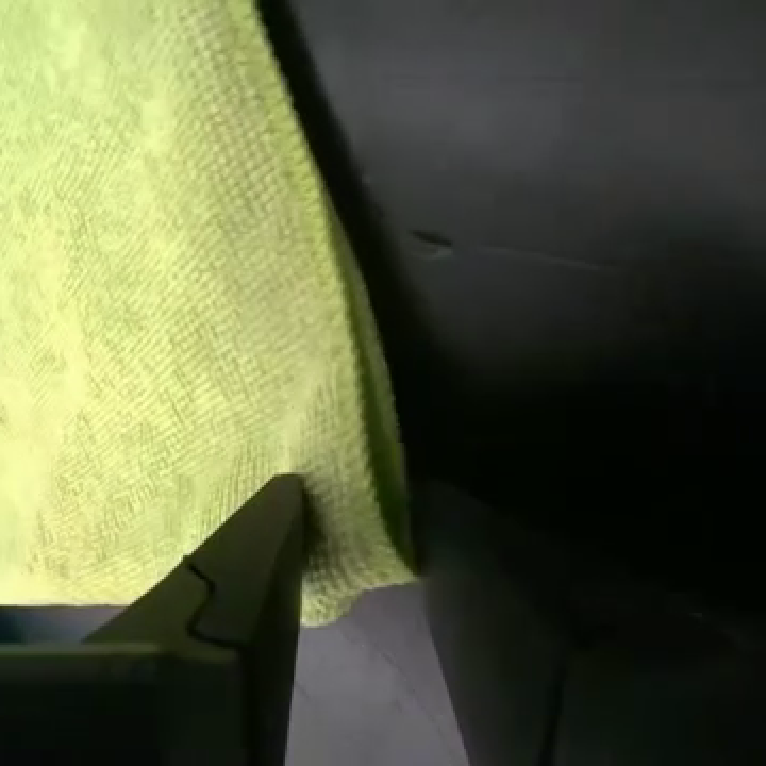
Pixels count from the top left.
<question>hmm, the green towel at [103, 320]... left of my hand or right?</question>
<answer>Left for the green towel at [103, 320].</answer>
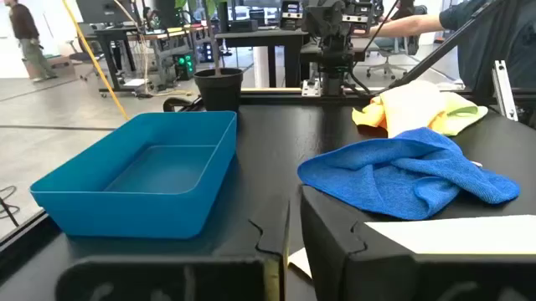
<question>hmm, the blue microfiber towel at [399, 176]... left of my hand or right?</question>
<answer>Right for the blue microfiber towel at [399, 176].</answer>
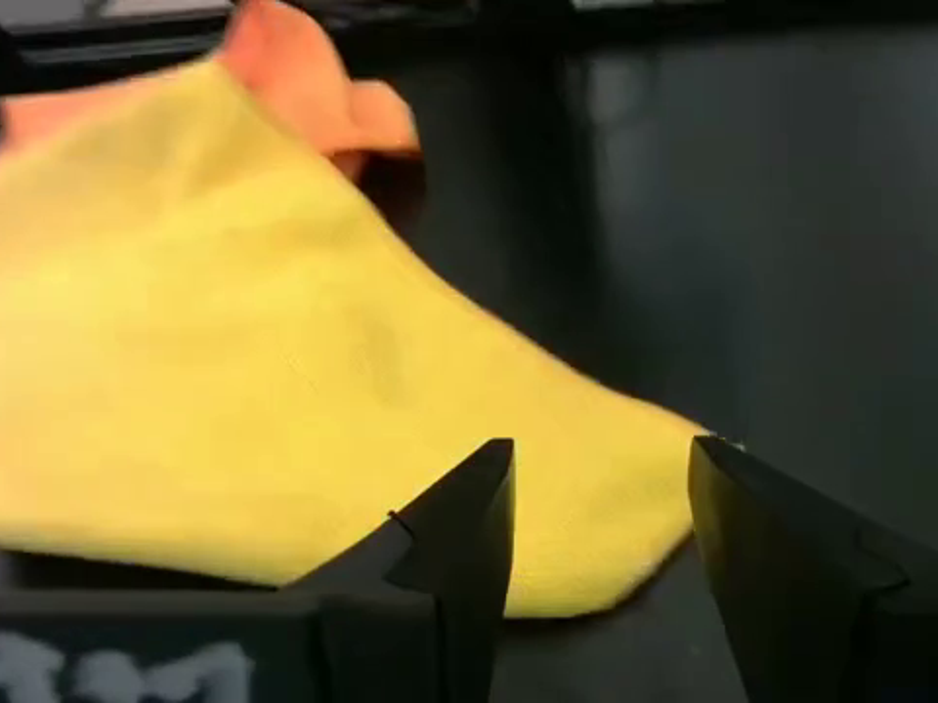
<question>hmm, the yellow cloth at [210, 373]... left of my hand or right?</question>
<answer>Left for the yellow cloth at [210, 373].</answer>
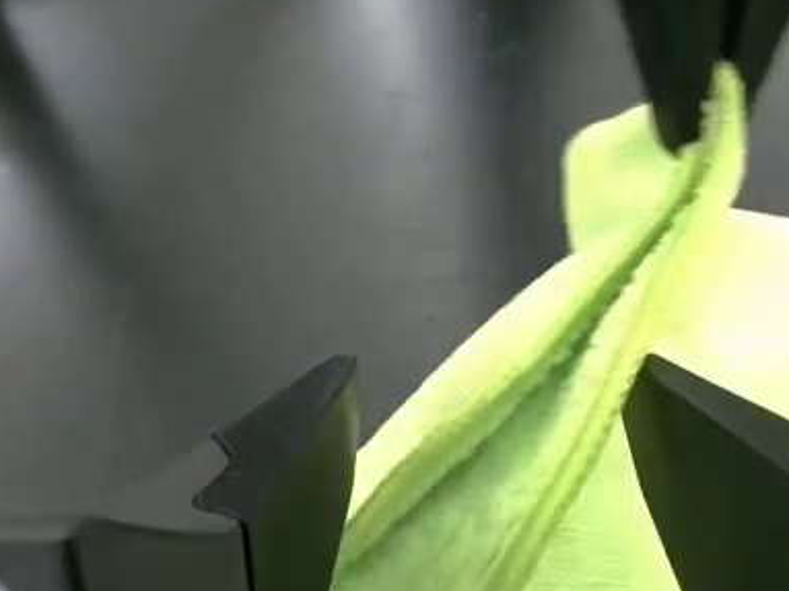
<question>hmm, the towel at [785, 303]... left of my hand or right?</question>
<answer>Right for the towel at [785, 303].</answer>
